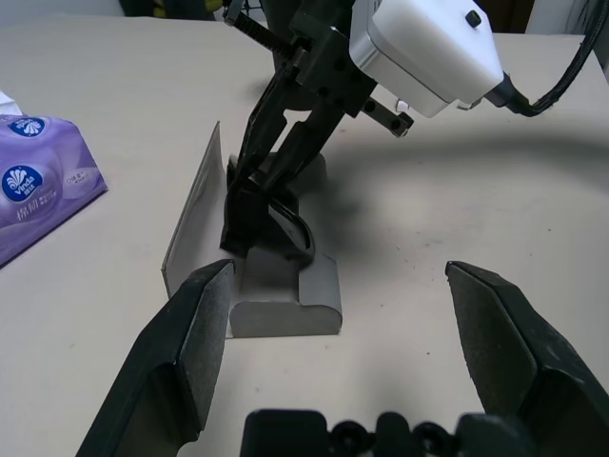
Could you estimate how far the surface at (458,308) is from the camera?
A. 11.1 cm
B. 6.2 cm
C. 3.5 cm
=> A
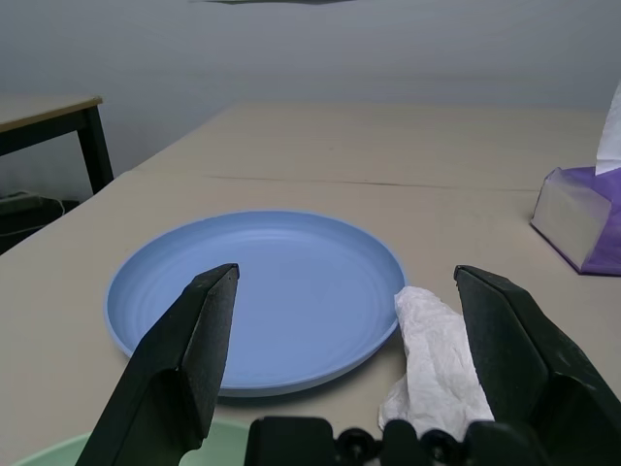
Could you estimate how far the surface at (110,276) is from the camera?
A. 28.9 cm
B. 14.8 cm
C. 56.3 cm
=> A
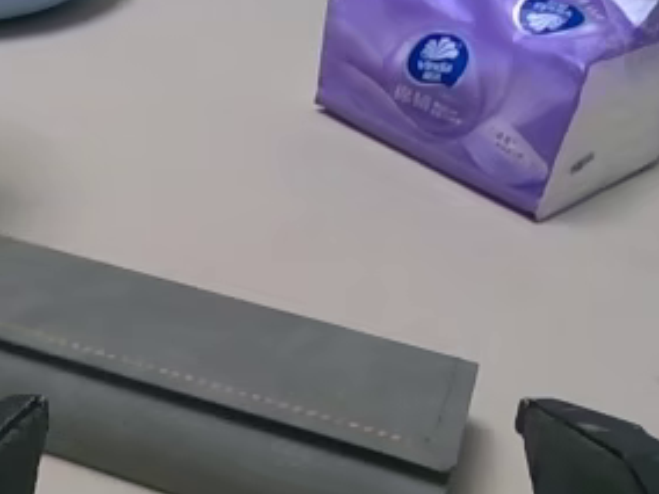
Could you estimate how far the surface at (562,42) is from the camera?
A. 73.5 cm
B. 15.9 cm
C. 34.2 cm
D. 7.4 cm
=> C
